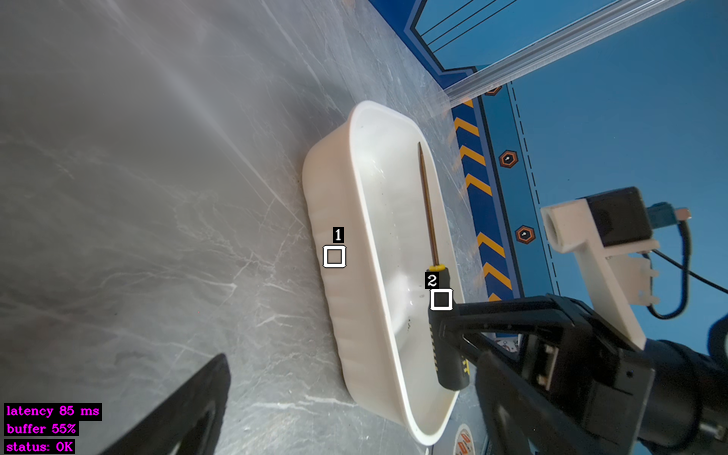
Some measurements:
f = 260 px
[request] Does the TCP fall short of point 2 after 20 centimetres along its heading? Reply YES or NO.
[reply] NO
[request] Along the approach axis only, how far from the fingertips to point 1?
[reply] Approx. 10.0 centimetres
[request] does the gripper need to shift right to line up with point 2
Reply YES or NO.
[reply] YES
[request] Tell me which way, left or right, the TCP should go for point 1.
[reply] Left
